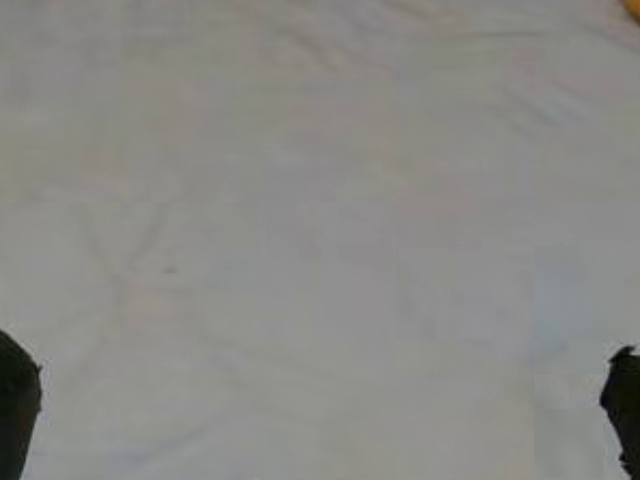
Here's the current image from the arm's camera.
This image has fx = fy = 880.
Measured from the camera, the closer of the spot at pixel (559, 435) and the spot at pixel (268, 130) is the spot at pixel (559, 435).
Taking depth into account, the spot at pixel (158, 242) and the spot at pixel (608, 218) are 262 mm apart.
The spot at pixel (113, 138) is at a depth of 618 mm.
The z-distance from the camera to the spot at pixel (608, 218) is 521 mm.
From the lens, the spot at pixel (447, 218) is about 525 mm away.
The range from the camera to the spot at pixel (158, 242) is 509 mm.
